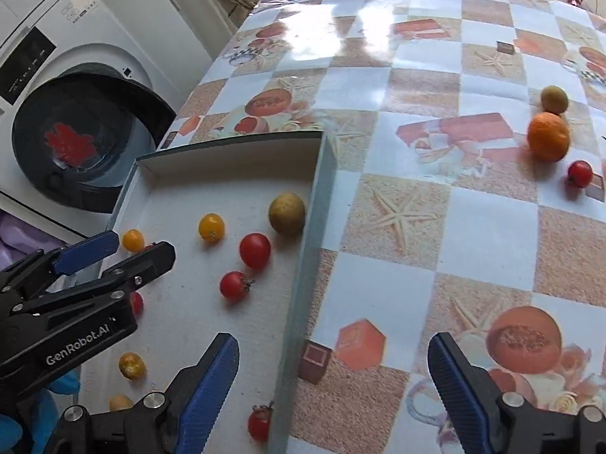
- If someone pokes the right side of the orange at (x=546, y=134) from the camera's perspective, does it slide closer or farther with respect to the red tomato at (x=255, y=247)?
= closer
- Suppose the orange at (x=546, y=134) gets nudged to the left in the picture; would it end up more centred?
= yes
